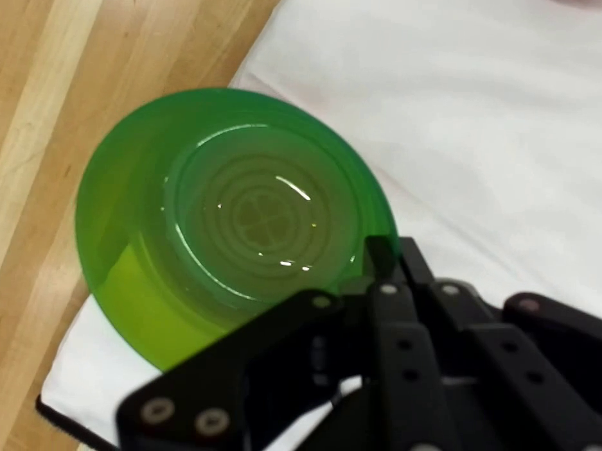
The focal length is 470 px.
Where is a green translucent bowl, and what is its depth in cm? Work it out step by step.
Pixel: (233, 204)
Edge pixels: (83, 270), (349, 147)
Apparent size = sqrt((349 - 83)**2 + (270 - 147)**2) = 293 px
Physical size ~ 12.2 cm
Distance = focal length * physical size / apparent size = 470 * 12.2 / 293 = 19.6 cm
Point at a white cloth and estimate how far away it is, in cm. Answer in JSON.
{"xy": [522, 100], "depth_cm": 25.8}
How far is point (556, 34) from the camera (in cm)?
24.8
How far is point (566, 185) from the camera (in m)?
0.266
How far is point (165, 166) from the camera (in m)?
0.195
